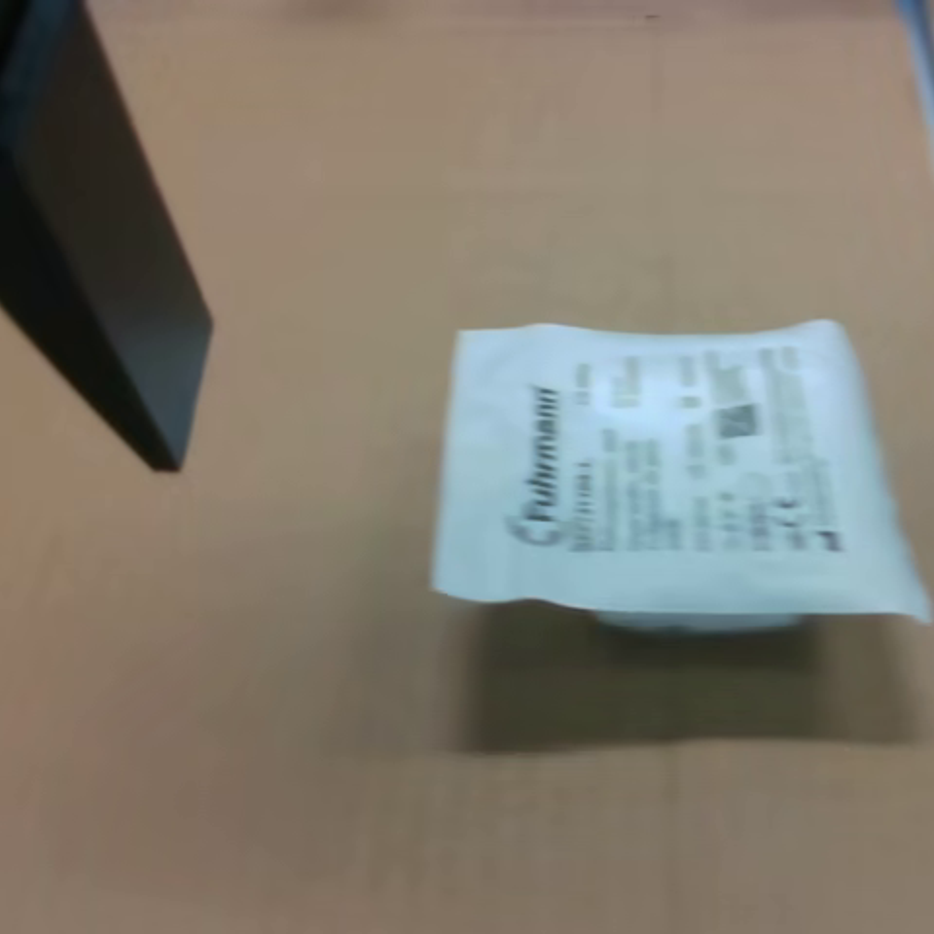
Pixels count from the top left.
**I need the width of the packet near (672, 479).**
86 mm

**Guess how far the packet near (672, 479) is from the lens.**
232 mm

